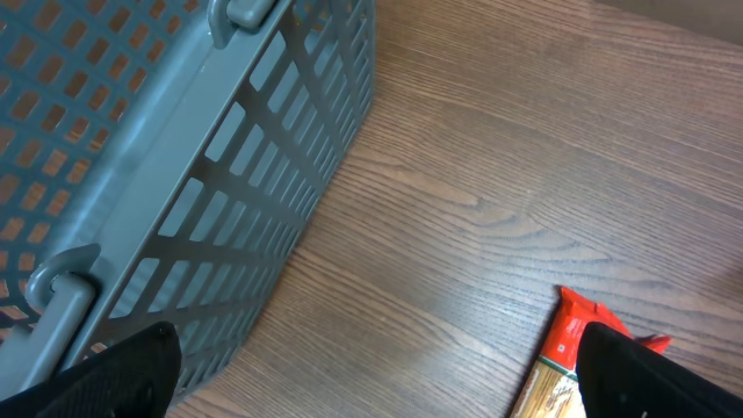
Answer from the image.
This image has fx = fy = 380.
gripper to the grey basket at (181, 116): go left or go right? left
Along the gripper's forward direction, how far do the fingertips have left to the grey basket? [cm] roughly 6.8 centimetres
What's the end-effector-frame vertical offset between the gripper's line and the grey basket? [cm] up: 4.2 centimetres
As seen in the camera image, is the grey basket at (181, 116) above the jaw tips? yes
